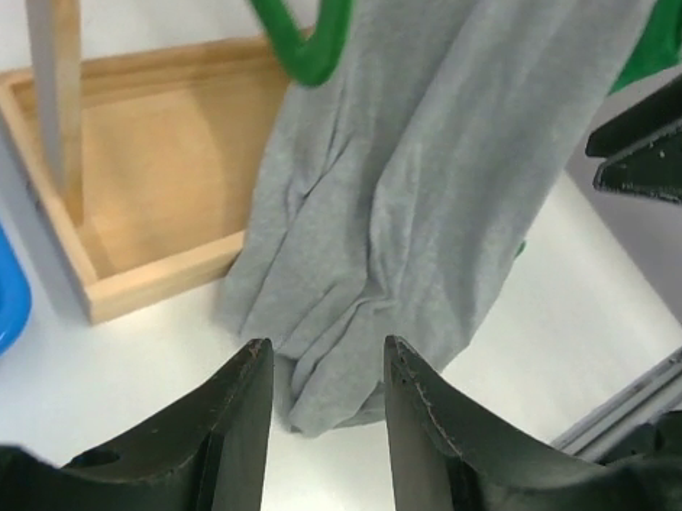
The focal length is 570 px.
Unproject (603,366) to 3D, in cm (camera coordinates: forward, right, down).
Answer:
(64.9, 30.0, 12.8)

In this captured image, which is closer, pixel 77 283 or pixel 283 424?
pixel 77 283

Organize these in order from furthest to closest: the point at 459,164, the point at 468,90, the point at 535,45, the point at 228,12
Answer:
the point at 228,12 → the point at 459,164 → the point at 468,90 → the point at 535,45

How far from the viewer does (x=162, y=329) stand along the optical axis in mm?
484

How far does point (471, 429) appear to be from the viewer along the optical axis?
0.085 meters

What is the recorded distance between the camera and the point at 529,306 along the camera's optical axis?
0.653 m

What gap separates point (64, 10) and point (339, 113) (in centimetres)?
25.7

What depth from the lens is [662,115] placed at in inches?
11.27

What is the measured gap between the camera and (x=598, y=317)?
27.00 inches

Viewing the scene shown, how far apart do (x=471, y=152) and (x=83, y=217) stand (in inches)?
13.77

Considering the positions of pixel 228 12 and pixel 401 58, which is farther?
pixel 228 12

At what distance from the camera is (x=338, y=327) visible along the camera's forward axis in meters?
0.483

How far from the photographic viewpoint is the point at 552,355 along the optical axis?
0.630 meters

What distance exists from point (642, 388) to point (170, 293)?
54.0cm

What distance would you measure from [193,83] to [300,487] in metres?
0.431

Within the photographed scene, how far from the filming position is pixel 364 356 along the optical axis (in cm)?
48.8

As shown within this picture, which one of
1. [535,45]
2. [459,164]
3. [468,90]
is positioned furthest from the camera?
[459,164]

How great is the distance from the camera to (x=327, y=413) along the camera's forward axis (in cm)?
47.3

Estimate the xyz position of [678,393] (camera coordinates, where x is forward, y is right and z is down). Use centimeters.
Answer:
(66.7, 39.7, 16.2)

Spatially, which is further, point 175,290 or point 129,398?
point 175,290

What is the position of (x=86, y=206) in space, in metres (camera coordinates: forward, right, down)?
(0.508, -0.232, -0.045)

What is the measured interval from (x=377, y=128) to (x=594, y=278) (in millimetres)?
376

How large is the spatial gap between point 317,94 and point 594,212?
46.4 centimetres
